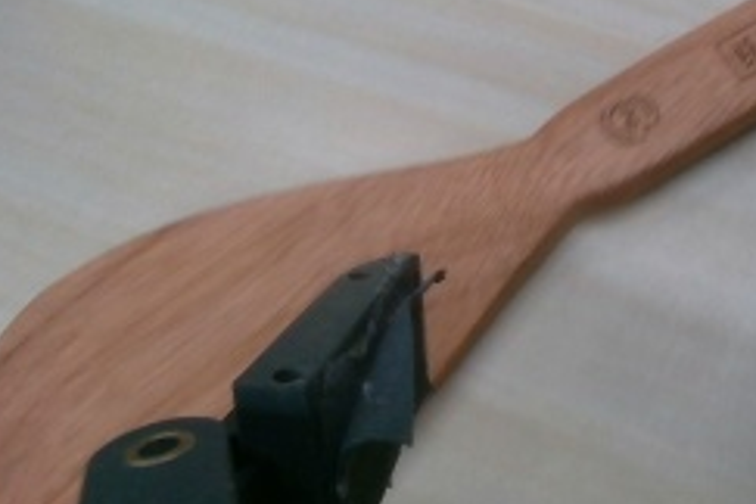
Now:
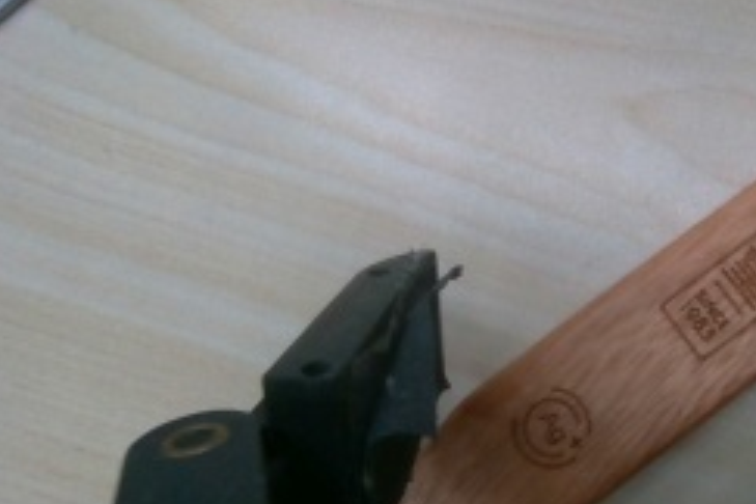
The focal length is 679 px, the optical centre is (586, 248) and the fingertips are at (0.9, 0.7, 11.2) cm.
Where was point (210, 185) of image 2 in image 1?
out of view
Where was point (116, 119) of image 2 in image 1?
out of view
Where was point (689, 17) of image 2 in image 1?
out of view
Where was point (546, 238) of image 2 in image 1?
[631, 19]
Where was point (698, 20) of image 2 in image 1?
out of view
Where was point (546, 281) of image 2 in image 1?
[624, 47]
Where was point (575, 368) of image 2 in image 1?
[650, 81]
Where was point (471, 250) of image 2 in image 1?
[575, 28]
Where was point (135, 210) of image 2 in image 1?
[333, 5]
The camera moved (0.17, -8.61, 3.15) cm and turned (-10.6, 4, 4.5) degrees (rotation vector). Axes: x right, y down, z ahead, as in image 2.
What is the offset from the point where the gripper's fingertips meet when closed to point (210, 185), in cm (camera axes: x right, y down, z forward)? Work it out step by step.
Match in image 1: out of view, so can't triangulate
Depth ≈ 13.4 cm
Right of the camera = (x − centre x) × depth ÷ focal length = (210 − 586) × 13.4 ÷ 679 = -7.4 cm
Down from the camera = (y − centre y) × depth ÷ focal length = (185 − 248) × 13.4 ÷ 679 = -1.2 cm
Offset = (right, down, depth) − fingertips = (-7.4, -1.2, 13.4) − (0.9, 0.7, 11.2) = (-8.3, -1.9, 2.2) cm
Between the fingers? no
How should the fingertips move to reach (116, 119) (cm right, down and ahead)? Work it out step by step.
Match in image 1: out of view, so can't triangulate
Depth ≈ 13.7 cm
Right of the camera = (x − centre x) × depth ÷ focal length = (116 − 586) × 13.7 ÷ 679 = -9.5 cm
Down from the camera = (y − centre y) × depth ÷ focal length = (119 − 248) × 13.7 ÷ 679 = -2.6 cm
Offset = (right, down, depth) − fingertips = (-9.5, -2.6, 13.7) − (0.9, 0.7, 11.2) = (-10.4, -3.3, 2.5) cm
Between the fingers? no
